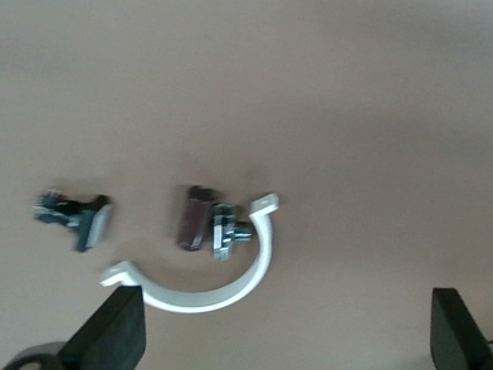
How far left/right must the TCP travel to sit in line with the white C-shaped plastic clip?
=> 0.143 meters left
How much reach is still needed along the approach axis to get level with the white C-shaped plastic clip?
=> 0.354 meters
